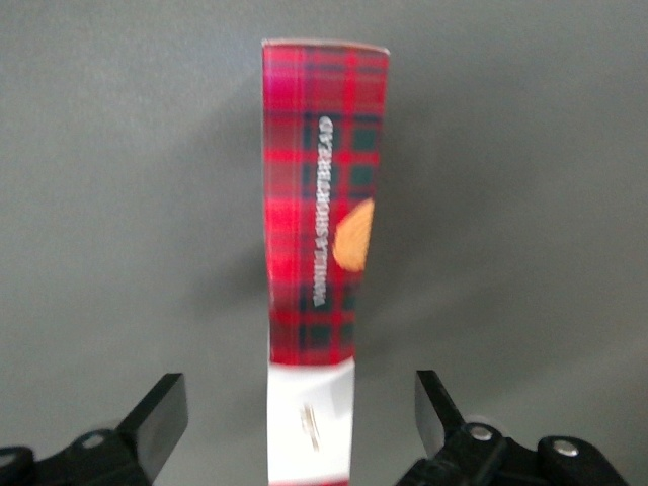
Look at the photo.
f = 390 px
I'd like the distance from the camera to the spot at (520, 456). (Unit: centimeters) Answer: 10.0 cm
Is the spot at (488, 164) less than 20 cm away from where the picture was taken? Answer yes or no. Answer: no
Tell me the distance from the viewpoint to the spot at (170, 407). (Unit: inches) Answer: 5.3 in
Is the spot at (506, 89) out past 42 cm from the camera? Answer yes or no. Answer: no
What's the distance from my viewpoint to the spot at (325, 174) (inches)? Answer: 5.5 in
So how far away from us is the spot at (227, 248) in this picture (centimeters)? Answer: 24.6 cm
